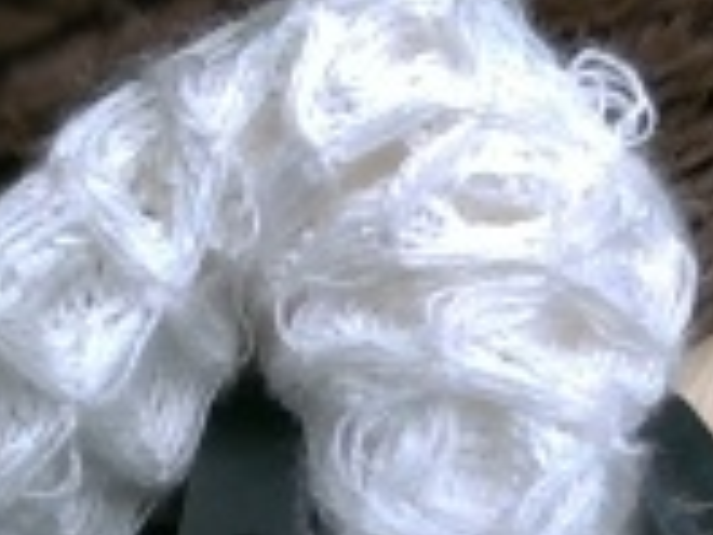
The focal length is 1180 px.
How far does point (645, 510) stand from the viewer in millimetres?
78

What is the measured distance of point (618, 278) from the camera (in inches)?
2.97

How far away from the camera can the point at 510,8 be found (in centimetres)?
8.3

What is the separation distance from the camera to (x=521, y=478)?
72 millimetres

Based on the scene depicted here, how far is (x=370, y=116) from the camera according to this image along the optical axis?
0.073 meters

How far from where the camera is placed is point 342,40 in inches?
2.87

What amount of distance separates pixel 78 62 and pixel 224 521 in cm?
3.1

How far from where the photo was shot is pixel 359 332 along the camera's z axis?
0.073 m

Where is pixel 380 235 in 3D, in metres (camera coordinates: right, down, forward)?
(0.001, -0.002, 0.074)

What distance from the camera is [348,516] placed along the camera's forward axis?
0.072 m

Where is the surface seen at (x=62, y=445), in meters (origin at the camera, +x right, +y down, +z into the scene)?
(-0.019, 0.012, 0.076)

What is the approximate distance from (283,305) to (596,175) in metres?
0.022

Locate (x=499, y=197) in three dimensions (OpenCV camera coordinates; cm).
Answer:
(0.9, -0.4, 7.4)

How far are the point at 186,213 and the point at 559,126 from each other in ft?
0.081

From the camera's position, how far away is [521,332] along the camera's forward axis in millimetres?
73
